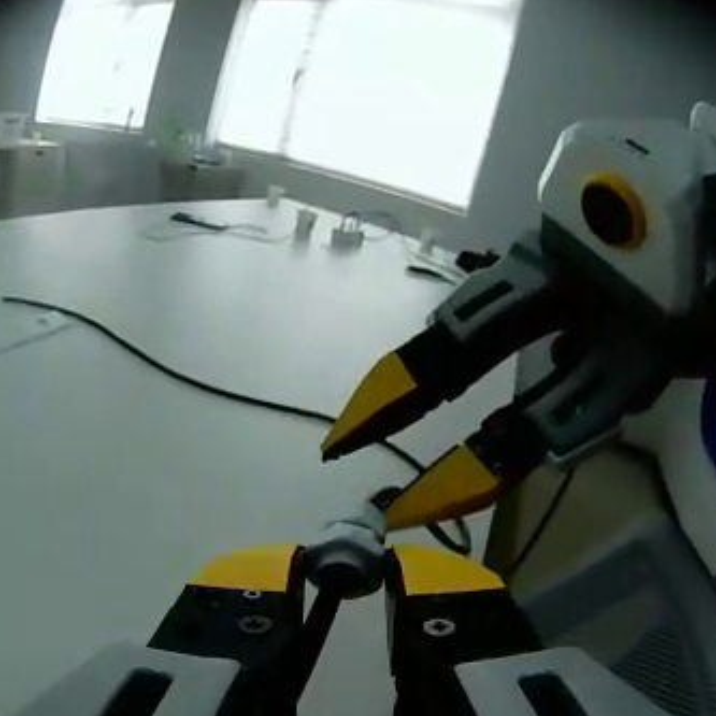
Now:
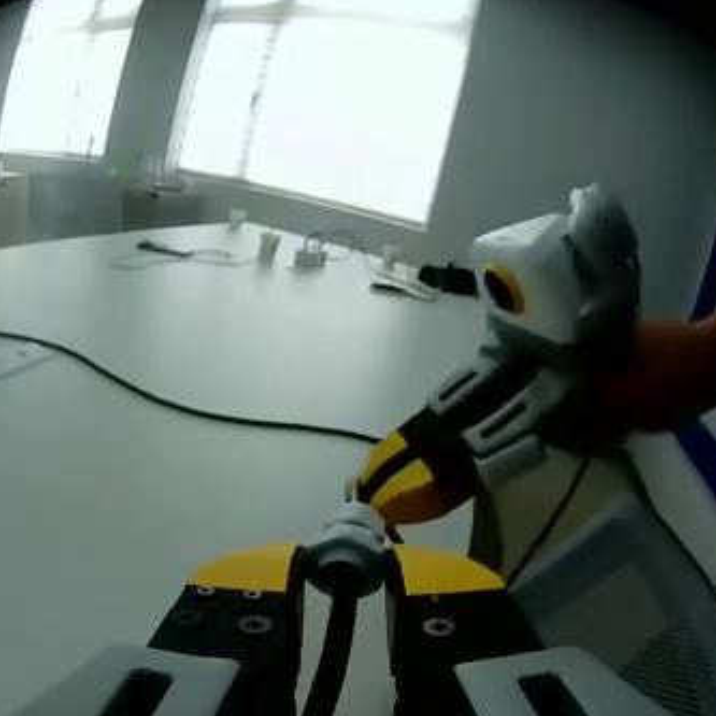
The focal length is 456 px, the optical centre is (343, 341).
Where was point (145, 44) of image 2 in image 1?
[186, 19]
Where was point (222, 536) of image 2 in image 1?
[229, 522]
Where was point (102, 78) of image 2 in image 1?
[143, 51]
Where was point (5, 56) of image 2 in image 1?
[44, 29]
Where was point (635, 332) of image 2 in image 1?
moved
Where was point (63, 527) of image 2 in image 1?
[66, 503]
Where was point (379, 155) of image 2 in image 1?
[421, 137]
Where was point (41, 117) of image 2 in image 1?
[81, 88]
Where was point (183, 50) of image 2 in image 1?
[226, 26]
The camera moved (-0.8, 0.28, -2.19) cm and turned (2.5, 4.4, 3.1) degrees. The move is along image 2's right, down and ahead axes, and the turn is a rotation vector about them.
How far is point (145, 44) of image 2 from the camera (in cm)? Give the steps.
In image 1: (186, 19)
Lens distortion: too large to triangulate
Estimated depth ≈ 269.0 cm
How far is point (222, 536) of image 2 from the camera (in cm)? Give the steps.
In image 1: (229, 522)
Lens distortion: too large to triangulate
Estimated depth ≈ 35.5 cm
